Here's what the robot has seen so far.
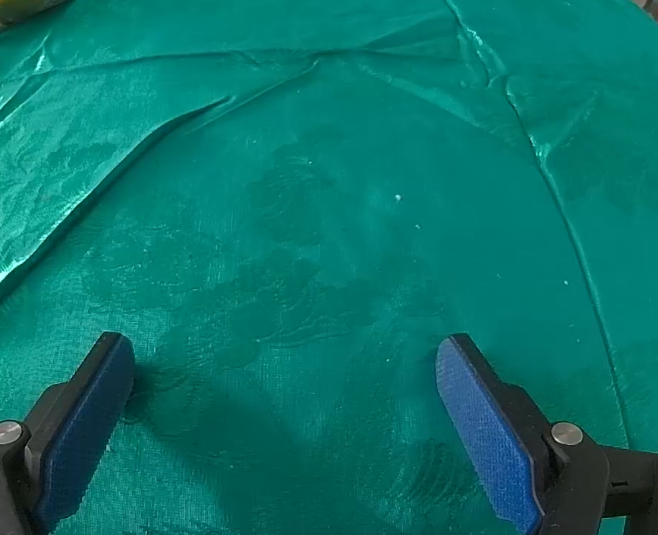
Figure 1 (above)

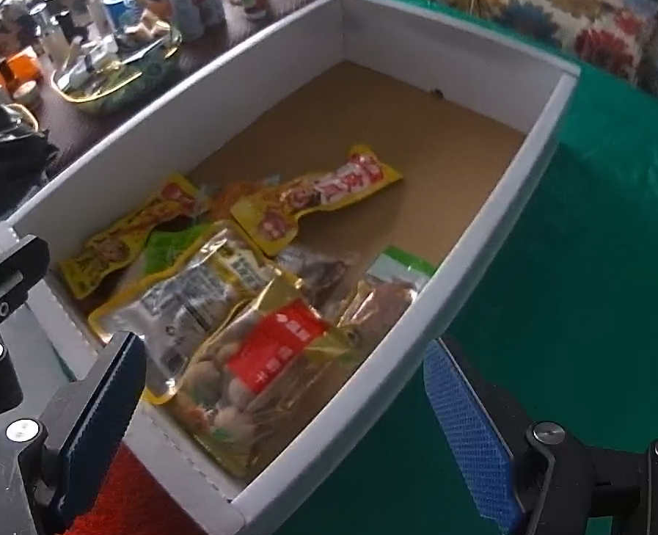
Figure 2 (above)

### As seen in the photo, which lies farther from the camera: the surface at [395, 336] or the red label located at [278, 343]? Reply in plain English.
The red label located at [278, 343], it's more distant.

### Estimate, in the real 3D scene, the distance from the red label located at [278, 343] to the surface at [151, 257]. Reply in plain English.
The distance is about 16.5 cm.

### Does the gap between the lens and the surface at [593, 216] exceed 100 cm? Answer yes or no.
no

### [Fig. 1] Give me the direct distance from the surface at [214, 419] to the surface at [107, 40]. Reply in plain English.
The distance is about 20.8 cm.

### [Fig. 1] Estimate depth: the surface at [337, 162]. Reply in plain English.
16.0 cm.

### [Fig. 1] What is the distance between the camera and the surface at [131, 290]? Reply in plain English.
About 12.8 cm.

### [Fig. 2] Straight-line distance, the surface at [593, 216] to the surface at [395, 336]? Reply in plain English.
Straight line: 29.4 cm.

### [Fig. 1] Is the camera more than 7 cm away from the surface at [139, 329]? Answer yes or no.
yes

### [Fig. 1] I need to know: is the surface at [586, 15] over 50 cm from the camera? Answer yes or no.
no

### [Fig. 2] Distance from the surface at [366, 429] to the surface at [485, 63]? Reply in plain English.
It's about 38.1 cm.

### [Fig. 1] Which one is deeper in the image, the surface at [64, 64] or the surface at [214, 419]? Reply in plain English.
The surface at [64, 64] sits farther back.

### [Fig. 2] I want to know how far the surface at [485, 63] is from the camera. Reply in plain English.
I'd estimate 43.3 cm.

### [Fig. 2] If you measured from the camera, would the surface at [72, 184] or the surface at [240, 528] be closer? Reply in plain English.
The surface at [240, 528] is nearer the lens.

